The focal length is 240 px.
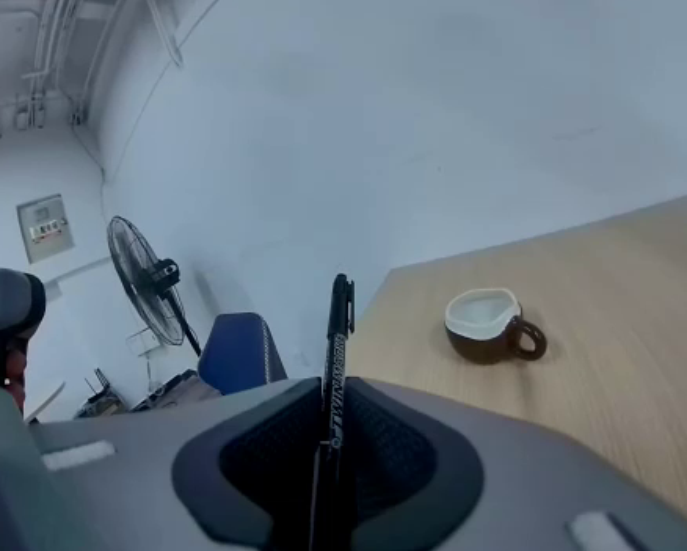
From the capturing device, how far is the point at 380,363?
1.253 ft

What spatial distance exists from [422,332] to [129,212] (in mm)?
2479

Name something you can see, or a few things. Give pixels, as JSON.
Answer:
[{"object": "marker", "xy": [338, 347]}]

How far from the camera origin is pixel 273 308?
1190 millimetres

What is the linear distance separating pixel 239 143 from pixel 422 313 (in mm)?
987

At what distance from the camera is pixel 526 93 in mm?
451

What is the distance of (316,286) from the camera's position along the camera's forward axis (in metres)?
1.01

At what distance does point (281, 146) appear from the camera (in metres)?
0.82

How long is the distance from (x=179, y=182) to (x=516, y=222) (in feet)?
5.32

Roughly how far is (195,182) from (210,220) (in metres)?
0.23

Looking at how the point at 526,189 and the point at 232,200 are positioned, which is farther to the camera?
the point at 232,200

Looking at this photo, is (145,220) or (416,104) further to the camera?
(145,220)

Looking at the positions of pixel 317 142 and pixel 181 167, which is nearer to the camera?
pixel 317 142

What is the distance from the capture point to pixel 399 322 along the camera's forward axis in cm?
48.1

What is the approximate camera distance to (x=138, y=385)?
6.371 feet

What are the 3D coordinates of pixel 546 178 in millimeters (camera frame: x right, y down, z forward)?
(568, -263, 518)

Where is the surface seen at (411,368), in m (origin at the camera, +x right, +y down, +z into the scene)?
(0.103, 0.140, 0.342)

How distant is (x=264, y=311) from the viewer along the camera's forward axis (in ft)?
4.05
